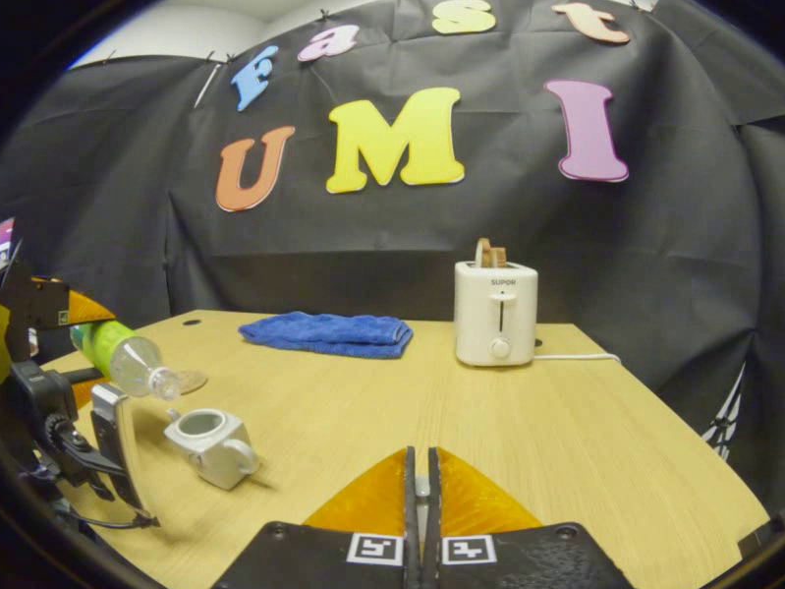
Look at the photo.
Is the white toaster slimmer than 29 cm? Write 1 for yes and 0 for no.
1
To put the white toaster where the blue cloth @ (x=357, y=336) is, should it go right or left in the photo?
left
